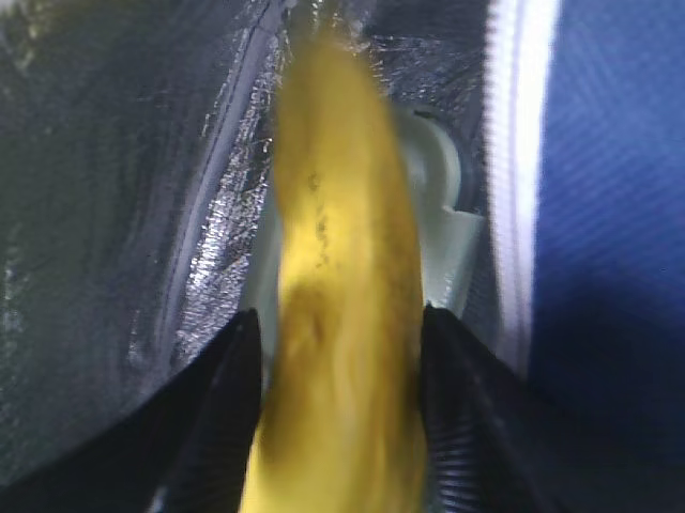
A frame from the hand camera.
Question: Distance from pixel (498, 479) to pixel (179, 344), in centimeters? Return JSON.
Answer: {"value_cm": 24.6}

Question: Determine the distance from pixel (298, 404) to pixel (128, 468). In centimeters, please. Return JSON.
Answer: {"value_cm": 4.2}

Question: I'd like the distance from the camera to pixel (529, 462). In centimeters, please. Return JSON.
Answer: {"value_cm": 6.5}

